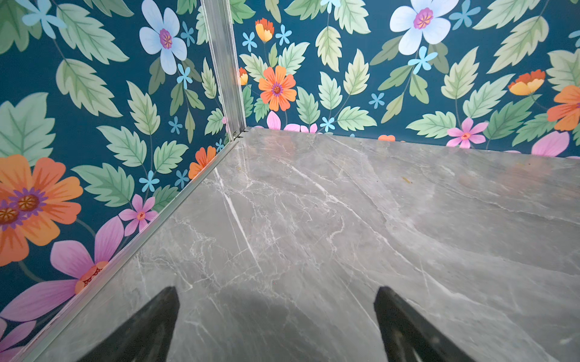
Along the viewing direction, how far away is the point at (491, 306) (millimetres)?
Looks like 173 mm.

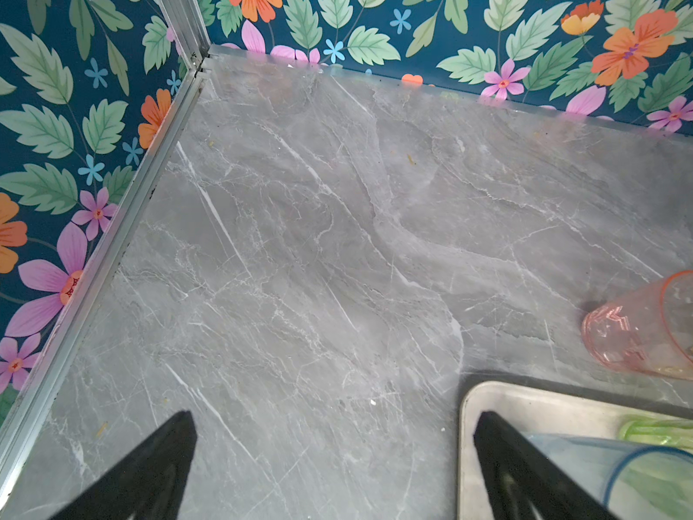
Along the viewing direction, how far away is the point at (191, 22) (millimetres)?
Looks like 436 mm.

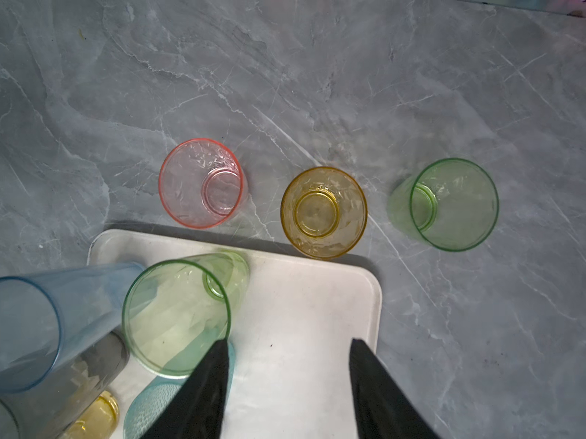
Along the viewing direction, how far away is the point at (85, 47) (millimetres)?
Looks like 329 mm.

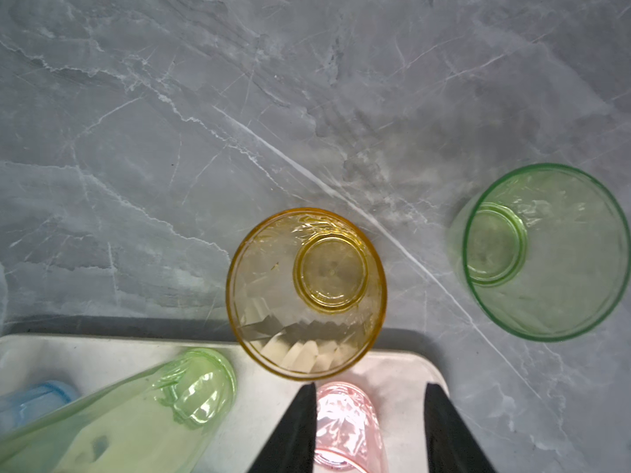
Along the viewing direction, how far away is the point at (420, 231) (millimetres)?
Looks like 229 mm.

